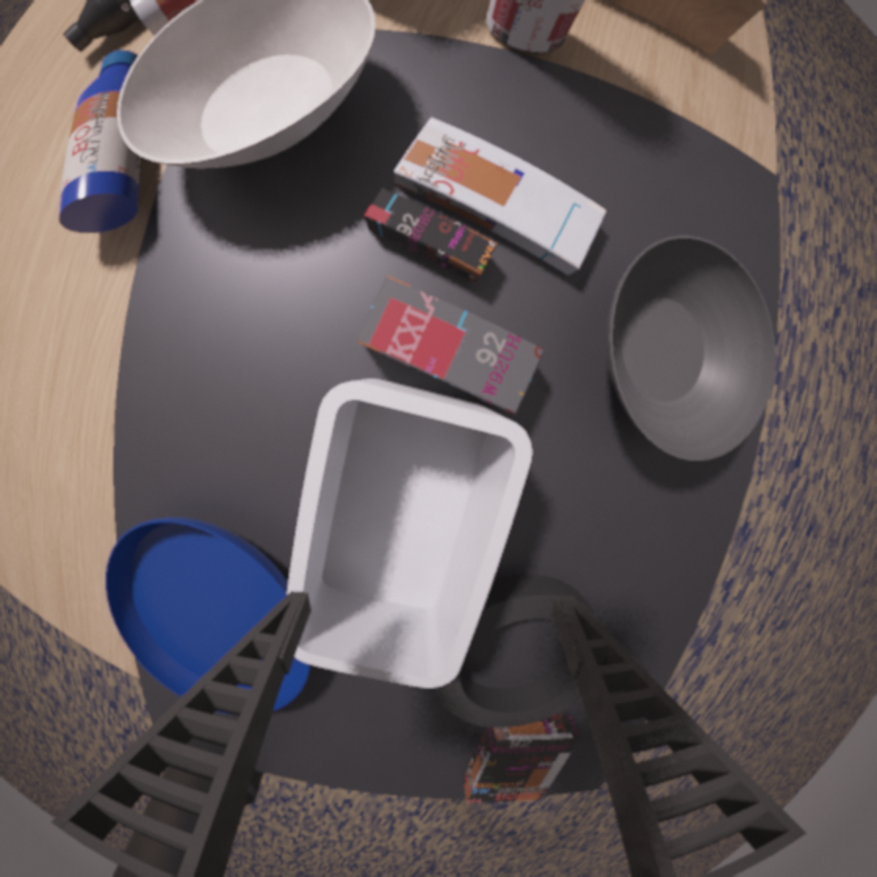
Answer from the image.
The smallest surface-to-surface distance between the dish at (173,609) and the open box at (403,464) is 7 millimeters.
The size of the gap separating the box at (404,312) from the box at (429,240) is 21 millimeters.
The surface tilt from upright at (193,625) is 90 degrees.
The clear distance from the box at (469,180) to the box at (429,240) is 12 millimeters.
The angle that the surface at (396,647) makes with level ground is 90 degrees.
